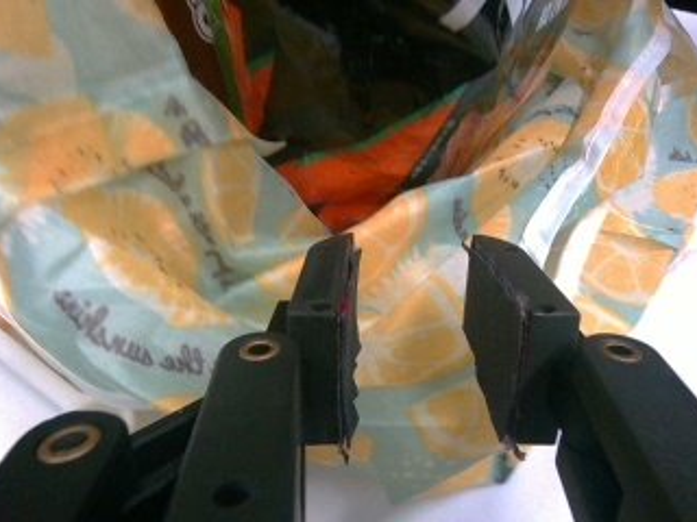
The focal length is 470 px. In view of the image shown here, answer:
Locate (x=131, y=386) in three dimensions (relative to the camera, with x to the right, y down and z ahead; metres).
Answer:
(-0.050, 0.029, 0.111)

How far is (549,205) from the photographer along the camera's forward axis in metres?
0.131

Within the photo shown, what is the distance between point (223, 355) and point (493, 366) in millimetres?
48

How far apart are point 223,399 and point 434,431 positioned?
7.1cm

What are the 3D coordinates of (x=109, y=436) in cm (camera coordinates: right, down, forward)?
(-2.9, 2.1, 5.8)

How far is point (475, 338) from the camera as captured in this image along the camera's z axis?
94 mm

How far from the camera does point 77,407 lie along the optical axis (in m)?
0.137

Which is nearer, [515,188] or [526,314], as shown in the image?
[526,314]

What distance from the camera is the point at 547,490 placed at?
0.132 meters

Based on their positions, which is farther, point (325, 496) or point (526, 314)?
point (325, 496)

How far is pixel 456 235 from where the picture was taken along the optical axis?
0.435ft

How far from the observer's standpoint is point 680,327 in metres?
0.163

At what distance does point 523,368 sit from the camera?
2.96 inches

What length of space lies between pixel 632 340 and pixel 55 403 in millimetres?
158

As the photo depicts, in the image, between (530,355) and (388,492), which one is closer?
(530,355)

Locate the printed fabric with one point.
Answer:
(408, 327)

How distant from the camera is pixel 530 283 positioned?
0.081 metres
